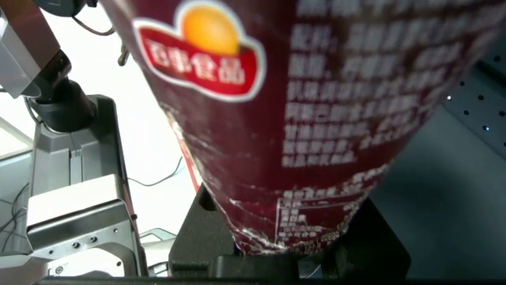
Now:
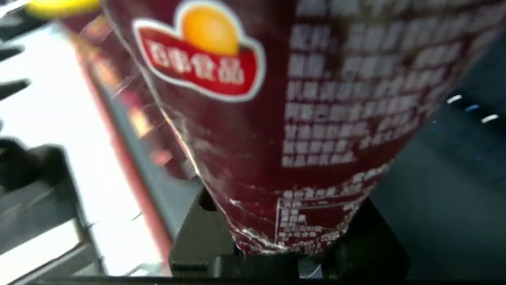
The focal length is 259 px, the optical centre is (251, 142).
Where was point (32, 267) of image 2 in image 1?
[74, 209]
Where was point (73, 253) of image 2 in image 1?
[113, 205]
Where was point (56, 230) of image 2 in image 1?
[99, 179]
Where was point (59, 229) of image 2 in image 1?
[102, 179]
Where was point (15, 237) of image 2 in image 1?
[62, 177]
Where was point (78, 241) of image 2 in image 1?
[119, 194]
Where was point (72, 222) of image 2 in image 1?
[115, 174]
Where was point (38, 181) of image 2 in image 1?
[88, 129]
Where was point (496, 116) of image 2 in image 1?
out of view
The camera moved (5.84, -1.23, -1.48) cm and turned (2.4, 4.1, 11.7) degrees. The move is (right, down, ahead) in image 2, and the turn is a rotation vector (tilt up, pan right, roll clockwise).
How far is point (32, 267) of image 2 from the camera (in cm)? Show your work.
Match in image 1: (74, 209)
Lens distortion: small
Corrected for the turn = (74, 209) rotated by (-2.4, -4.1, -11.7) degrees = (63, 264)
Parallax in x = 63 − 32 = 31 px
Pixels from centre = 63 − 251 = -188 px
Depth = (focal length × move right − pixels from centre × move ahead) / parallax = (259 × 5.84 − (-188) × (-1.48)) / 31 = (1512.56 − 278.24) / 31 = 1234.32 / 31 = 39.8 cm
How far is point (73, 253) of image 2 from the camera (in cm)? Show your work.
Match in image 1: (113, 205)
Lens distortion: small
Corrected for the turn = (113, 205) rotated by (-2.4, -4.1, -11.7) degrees = (104, 250)
Parallax in x = 104 − 73 = 31 px
Pixels from centre = 104 − 251 = -147 px
Depth = (focal length × move right − pixels from centre × move ahead) / parallax = (259 × 5.84 − (-147) × (-1.48)) / 31 = (1512.56 − 217.56) / 31 = 1295 / 31 = 41.8 cm
